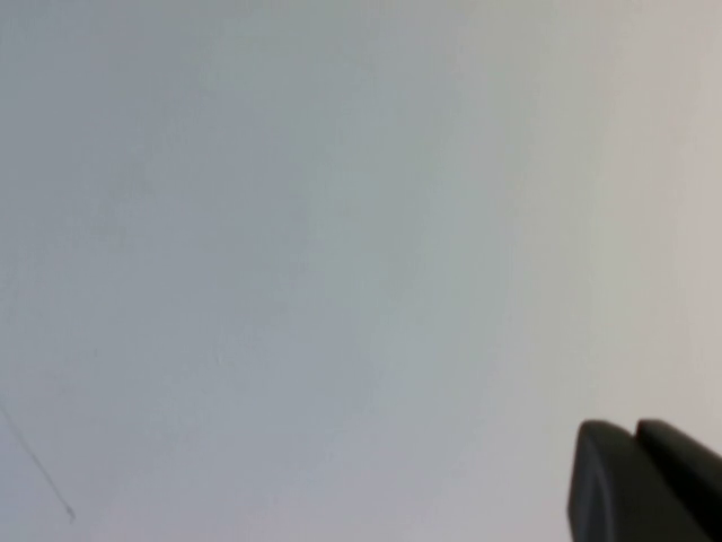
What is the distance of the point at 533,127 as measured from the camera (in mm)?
539

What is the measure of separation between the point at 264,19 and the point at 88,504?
1.362ft

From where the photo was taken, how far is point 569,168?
54.5 centimetres

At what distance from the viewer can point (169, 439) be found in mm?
574

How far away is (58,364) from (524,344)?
0.39 metres

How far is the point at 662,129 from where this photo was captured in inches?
21.29

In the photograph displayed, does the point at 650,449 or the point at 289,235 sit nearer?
the point at 650,449

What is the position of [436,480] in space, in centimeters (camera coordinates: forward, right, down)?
(59.1, 6.6, 16.8)

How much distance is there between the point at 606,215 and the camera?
0.55 metres

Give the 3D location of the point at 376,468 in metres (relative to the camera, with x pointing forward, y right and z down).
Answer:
(0.587, 0.015, 0.156)

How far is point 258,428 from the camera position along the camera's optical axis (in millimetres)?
579

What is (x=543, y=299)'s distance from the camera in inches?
22.36

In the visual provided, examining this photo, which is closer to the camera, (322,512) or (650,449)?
(650,449)

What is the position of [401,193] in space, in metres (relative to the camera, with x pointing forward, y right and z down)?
(0.547, 0.033, -0.074)

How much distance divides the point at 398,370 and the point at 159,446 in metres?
0.21

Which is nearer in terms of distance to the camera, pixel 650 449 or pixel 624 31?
pixel 650 449

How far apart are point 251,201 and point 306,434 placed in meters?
0.20

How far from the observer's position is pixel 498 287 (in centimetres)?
56.5

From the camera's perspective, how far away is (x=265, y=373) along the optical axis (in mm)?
576

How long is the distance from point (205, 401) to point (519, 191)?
31.0 cm

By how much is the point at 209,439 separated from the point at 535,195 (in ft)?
1.10
